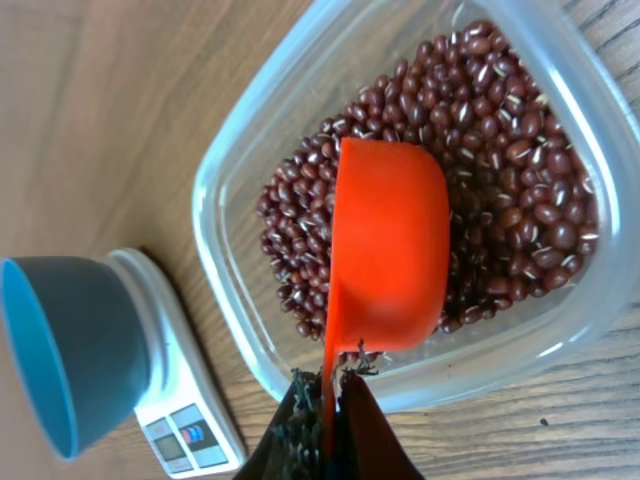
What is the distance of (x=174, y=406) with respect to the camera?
1.256 ft

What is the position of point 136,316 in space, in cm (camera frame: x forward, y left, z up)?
(35.2, 14.6, -6.1)

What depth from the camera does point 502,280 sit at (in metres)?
0.131

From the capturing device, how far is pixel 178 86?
1.055ft

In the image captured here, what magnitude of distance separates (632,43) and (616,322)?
9.4 centimetres

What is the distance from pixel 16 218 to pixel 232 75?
63.2 centimetres

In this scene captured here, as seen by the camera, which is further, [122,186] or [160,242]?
[122,186]

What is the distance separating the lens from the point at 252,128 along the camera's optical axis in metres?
0.162

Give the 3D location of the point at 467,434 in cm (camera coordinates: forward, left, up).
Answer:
(20.3, -7.0, -9.3)

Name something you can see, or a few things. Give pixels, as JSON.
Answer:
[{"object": "orange scoop", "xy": [387, 247]}]

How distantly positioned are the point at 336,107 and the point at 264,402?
0.779 feet

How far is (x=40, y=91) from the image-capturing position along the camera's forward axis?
49.2cm

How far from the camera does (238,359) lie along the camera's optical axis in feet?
1.107

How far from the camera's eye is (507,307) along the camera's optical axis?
0.430ft

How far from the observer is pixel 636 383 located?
0.488ft

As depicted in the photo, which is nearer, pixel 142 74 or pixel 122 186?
pixel 142 74

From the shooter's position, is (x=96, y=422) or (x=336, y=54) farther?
(x=96, y=422)

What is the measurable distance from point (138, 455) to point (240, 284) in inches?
18.84
